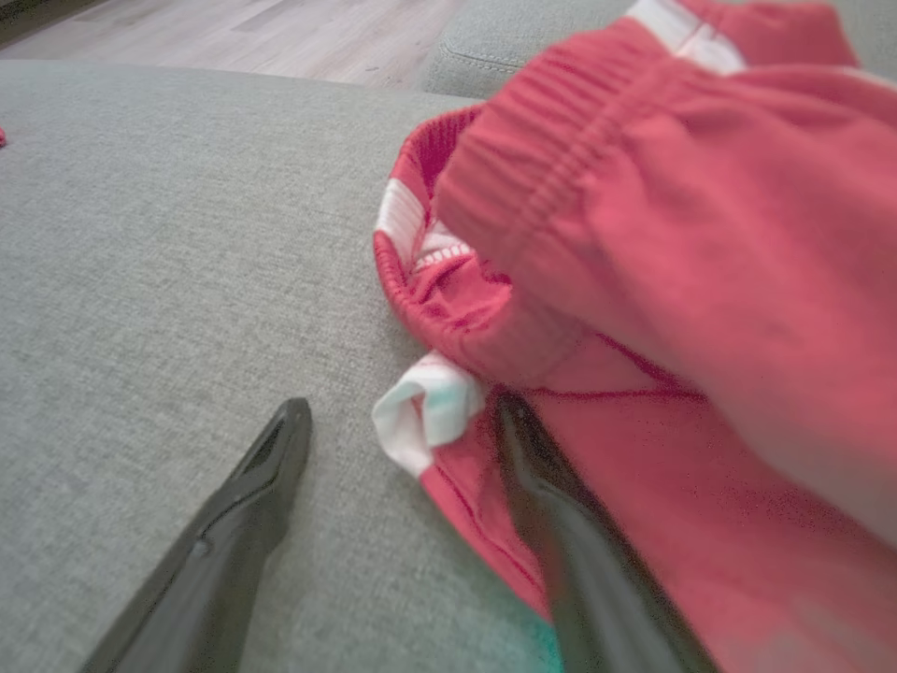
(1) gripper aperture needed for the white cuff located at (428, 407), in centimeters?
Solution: 2.2
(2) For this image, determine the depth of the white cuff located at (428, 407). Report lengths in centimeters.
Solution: 8.8
